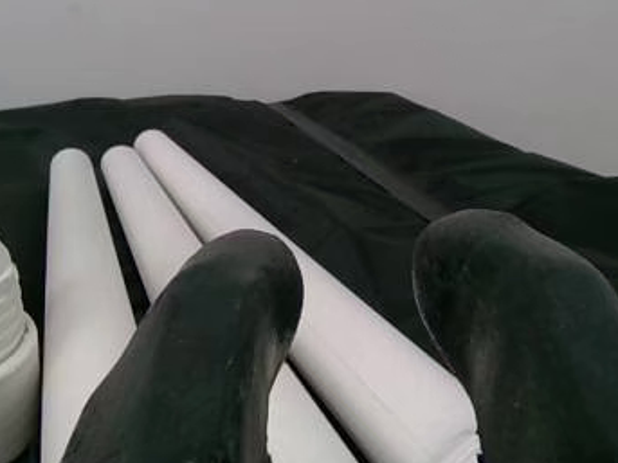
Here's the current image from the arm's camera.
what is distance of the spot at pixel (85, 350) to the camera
9.5 in
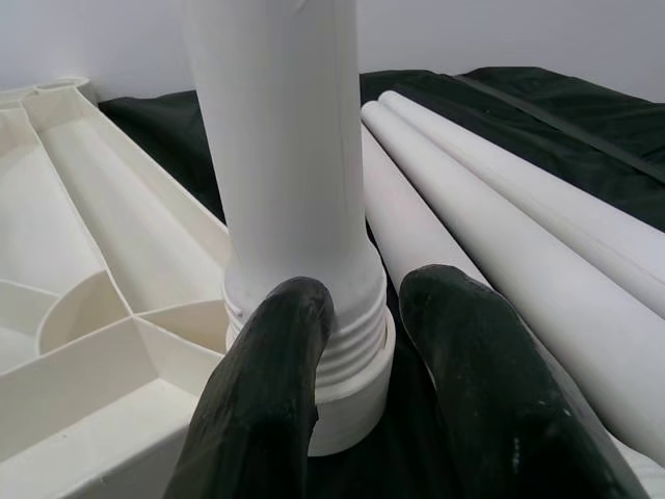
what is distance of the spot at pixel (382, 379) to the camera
4.7 in
